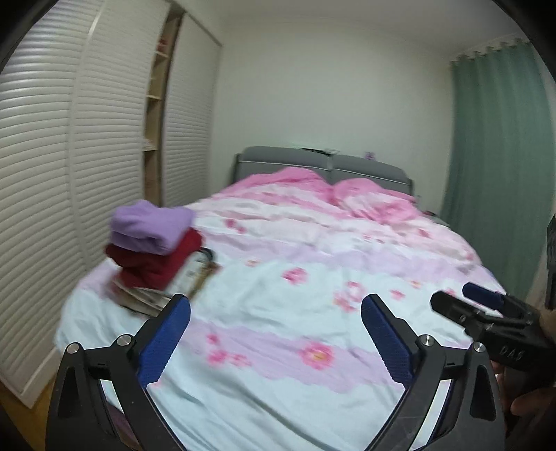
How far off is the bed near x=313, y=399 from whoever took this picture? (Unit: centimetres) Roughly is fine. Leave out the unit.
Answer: 28
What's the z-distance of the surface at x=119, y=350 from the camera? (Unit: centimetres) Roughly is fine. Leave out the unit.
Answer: 6
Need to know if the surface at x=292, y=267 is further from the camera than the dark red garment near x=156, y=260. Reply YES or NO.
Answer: YES
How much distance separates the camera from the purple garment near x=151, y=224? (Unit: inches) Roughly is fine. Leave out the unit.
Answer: 14
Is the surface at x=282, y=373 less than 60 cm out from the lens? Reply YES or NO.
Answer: YES
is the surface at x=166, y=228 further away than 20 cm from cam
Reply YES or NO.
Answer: YES
